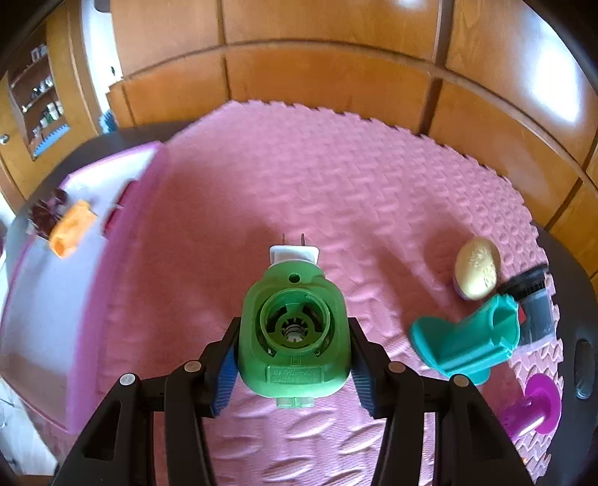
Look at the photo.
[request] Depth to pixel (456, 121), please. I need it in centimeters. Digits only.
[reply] 25.8
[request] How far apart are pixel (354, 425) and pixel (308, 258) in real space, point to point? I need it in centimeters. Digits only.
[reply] 10.1
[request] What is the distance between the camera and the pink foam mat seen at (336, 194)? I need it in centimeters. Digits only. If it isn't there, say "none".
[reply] 20.5
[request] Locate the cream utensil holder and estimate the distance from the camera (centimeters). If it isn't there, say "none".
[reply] none
